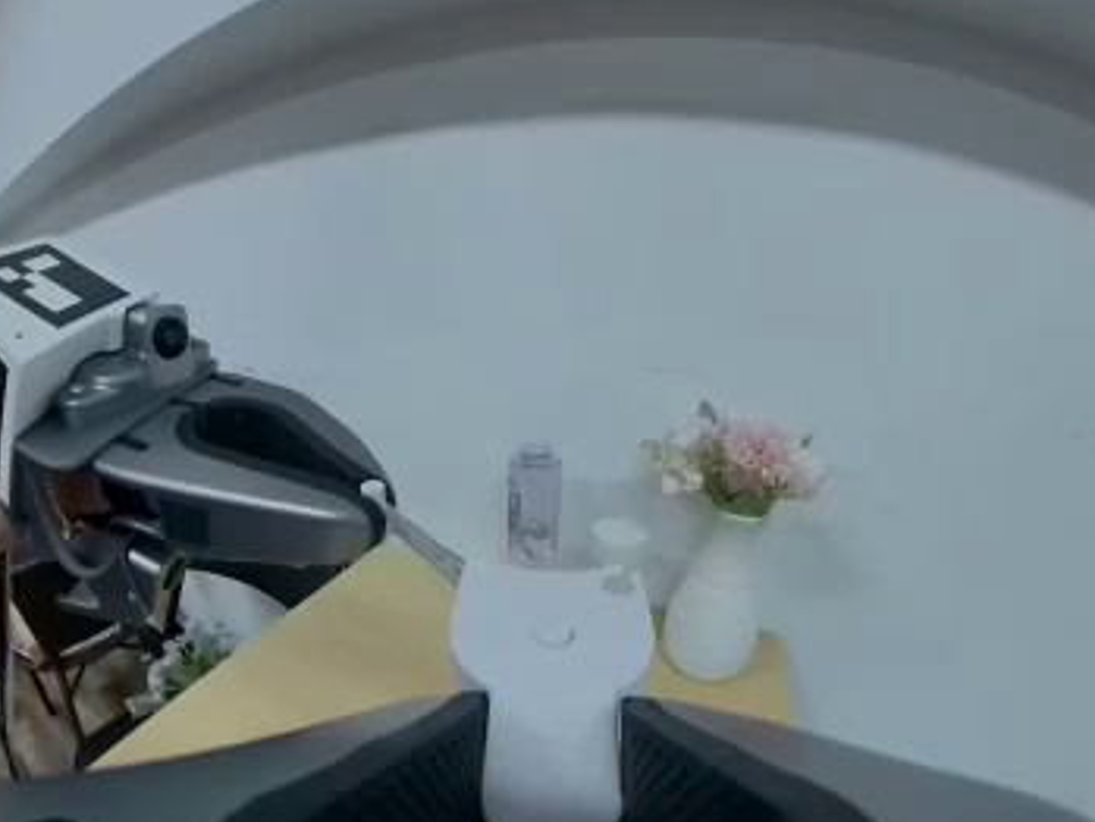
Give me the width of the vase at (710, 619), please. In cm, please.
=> Approximately 8.1 centimetres.
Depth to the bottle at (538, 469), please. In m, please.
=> That's 0.513 metres.
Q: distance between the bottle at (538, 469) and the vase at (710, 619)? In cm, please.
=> Roughly 24.2 centimetres in a straight line.
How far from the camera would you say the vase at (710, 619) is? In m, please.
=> About 0.465 metres from the camera.
